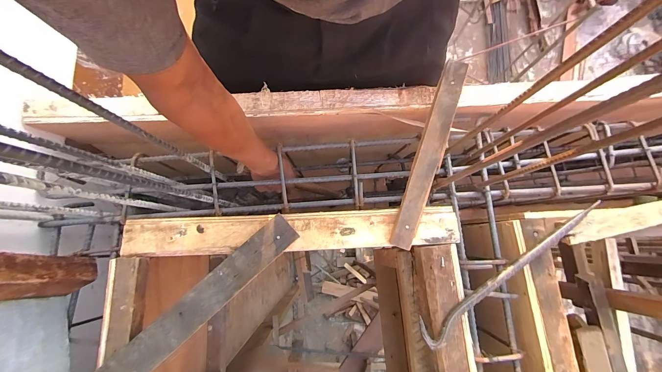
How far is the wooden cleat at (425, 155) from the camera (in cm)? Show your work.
Edge pixels: (459, 62), (400, 247)
Actual size ≈ 34.6 cm
Size in pixels = sqrt((459 - 400)^2 + (247 - 62)^2) = 194 px
Focal length ≈ 280 px
Depth = focal length * actual size / size in pixels = 280 * 34.6 / 194 = 49.9 cm
